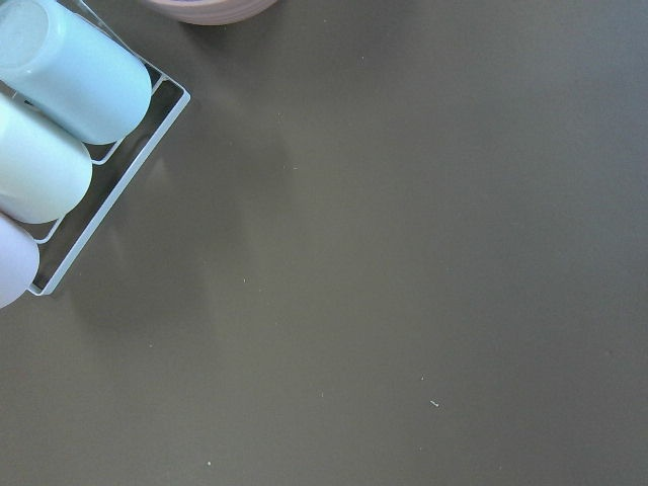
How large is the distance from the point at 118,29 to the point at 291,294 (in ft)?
0.964

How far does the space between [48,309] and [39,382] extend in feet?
0.218

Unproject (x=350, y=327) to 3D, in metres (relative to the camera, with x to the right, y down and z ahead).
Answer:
(0.023, 0.073, 0.419)

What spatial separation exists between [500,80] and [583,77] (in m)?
0.074

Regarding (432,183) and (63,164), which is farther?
(432,183)

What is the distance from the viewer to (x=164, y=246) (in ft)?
1.406

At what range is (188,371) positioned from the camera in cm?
42.3

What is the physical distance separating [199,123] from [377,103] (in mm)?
163

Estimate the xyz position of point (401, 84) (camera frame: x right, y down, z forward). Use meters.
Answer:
(0.070, -0.146, 0.427)

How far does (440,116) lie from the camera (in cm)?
42.4

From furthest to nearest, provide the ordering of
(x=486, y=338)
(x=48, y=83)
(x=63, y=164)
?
(x=486, y=338)
(x=63, y=164)
(x=48, y=83)

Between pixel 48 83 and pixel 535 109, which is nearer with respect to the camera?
pixel 48 83

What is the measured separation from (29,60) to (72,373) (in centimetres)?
27.7

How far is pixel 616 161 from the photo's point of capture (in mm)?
417

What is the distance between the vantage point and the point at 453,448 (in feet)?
1.352

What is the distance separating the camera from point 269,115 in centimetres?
43.0

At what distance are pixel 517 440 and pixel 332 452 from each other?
0.532ft

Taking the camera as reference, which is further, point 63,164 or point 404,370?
point 404,370

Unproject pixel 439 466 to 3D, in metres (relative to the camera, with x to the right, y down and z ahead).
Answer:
(0.101, 0.193, 0.412)

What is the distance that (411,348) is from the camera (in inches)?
16.41

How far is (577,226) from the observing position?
0.416 meters

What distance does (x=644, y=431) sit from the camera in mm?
407

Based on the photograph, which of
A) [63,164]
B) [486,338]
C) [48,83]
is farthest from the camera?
[486,338]
